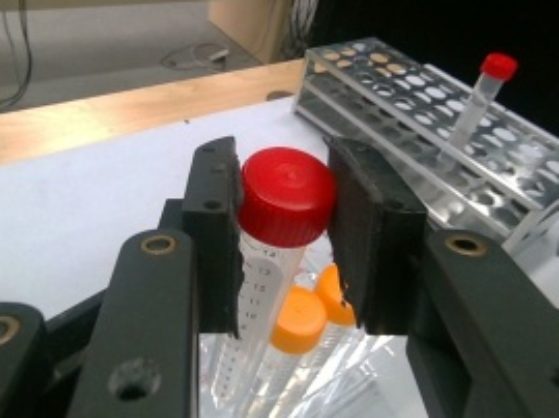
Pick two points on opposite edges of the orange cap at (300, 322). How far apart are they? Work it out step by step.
True size ≈ 2.2 cm
Edge pixels: (289, 353), (312, 291)
Apparent size = sqrt((312 - 289)^2 + (353 - 291)^2) = 66 px
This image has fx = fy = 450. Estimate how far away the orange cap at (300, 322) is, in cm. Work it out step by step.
Distance from the camera = focal length * true size / apparent size = 450 * 2.2 / 66 = 15.0 cm
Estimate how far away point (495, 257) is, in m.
0.068
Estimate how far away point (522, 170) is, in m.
0.330
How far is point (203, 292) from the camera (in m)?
0.080
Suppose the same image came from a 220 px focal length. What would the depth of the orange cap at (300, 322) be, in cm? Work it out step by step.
Distance from the camera = focal length * true size / apparent size = 220 * 2.2 / 66 = 7.3 cm
